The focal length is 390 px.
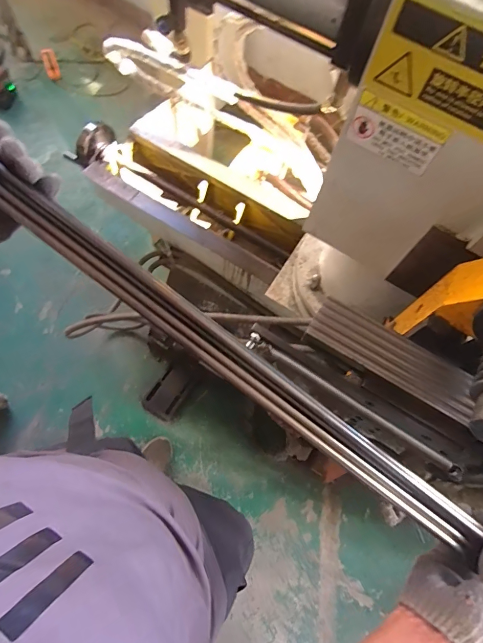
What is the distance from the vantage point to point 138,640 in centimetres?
23.9

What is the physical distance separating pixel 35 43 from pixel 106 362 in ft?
6.088

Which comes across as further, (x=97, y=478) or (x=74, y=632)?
(x=97, y=478)

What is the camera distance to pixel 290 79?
7.178ft

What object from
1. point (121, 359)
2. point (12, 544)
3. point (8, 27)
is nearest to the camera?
point (12, 544)

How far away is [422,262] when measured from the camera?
24.96 inches

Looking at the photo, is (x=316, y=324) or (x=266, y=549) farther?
(x=266, y=549)

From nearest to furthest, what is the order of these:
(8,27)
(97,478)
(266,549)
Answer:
(97,478) < (266,549) < (8,27)

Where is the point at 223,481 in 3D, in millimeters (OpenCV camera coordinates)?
(-67, 588, 1435)

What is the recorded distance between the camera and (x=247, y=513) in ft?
4.592

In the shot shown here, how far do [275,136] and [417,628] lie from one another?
142.4cm

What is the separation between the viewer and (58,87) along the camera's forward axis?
1955mm

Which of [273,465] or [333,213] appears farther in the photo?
[273,465]

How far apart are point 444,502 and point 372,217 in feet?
1.418

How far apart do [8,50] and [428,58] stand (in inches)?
90.71

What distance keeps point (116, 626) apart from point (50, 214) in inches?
13.34

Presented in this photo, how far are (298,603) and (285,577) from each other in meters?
0.082

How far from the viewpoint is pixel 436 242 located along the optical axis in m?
0.585

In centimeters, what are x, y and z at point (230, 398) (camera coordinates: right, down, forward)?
(-4.1, 29.2, 146.9)

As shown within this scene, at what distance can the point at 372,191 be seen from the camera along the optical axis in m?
0.597

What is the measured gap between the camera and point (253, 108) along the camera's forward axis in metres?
1.349

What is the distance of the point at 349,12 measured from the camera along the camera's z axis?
44.0 centimetres

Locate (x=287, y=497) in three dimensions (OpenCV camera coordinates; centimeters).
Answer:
(16.8, 64.5, 143.0)
